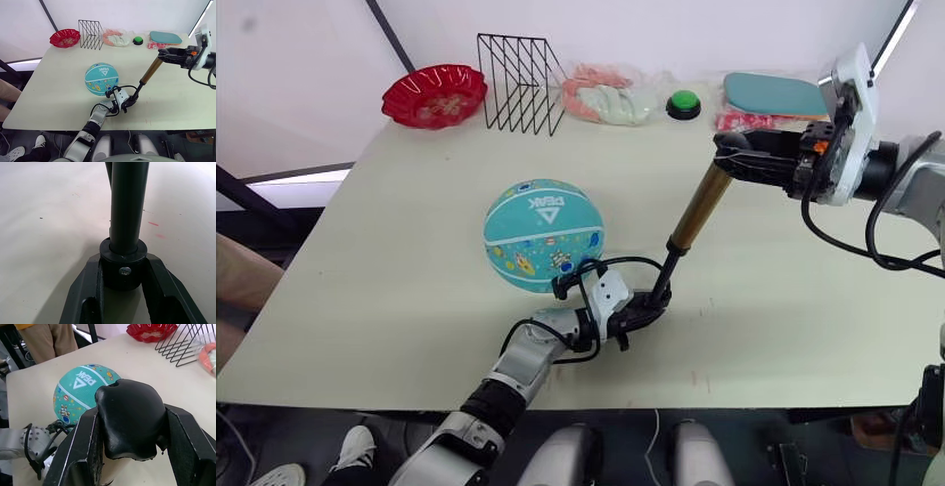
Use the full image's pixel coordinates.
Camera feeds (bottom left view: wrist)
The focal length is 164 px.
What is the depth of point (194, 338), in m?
0.681
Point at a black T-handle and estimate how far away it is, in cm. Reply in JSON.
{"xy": [128, 419], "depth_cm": 7.8}
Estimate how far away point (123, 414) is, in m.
0.079
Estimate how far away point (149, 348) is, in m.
0.687
